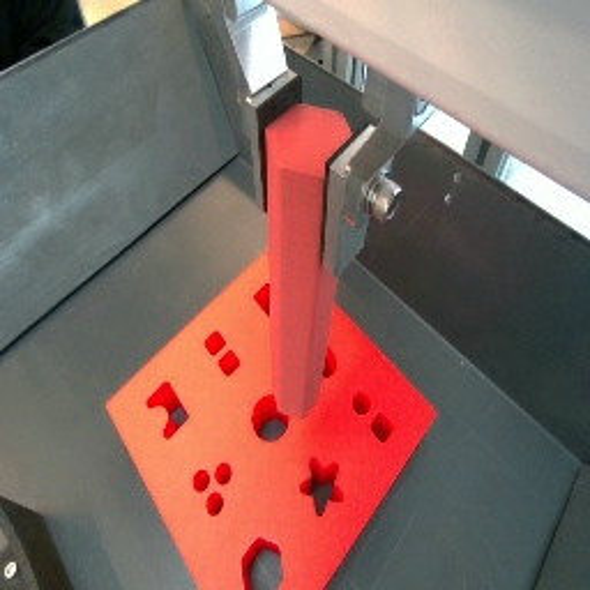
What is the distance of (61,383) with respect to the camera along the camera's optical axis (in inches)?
16.24

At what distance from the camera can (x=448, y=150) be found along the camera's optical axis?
12.29 inches

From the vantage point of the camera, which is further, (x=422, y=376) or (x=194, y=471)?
(x=422, y=376)

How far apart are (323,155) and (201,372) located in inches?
10.78

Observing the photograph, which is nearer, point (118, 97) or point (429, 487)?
point (429, 487)

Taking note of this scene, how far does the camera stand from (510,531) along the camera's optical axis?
0.34 meters

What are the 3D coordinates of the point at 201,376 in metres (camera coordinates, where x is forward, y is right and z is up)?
(0.359, -0.087, -0.062)

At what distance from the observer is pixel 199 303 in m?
0.46

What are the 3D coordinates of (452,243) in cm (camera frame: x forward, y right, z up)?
(35.6, 16.4, 3.9)

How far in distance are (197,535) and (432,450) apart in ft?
0.78

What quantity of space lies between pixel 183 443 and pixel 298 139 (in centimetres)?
26.8

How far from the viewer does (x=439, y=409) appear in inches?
15.38

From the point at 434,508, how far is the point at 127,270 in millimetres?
423

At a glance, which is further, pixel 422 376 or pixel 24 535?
pixel 422 376

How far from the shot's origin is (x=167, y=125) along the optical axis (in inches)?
20.46

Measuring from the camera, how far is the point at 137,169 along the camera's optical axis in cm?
50.2

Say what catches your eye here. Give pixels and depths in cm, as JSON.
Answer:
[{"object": "red board", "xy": [185, 392], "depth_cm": 35.2}]

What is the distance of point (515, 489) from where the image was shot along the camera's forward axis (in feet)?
1.16
